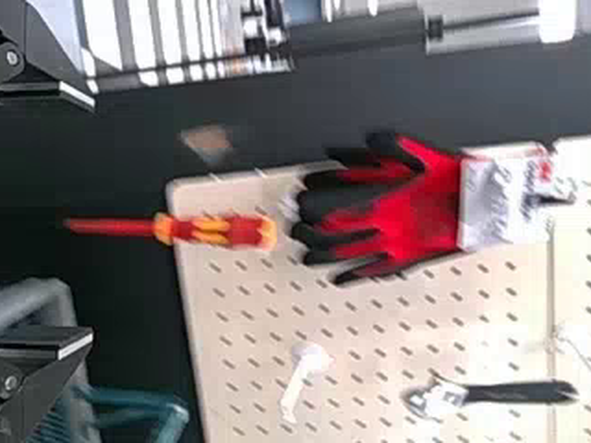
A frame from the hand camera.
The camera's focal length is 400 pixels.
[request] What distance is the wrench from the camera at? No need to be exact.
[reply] 372 mm, roughly.
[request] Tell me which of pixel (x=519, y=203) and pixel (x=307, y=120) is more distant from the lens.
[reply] Farther: pixel (x=307, y=120)
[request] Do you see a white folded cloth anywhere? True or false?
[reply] False.
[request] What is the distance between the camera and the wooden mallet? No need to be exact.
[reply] I can't answer that: there isn't a wooden mallet in the photo.
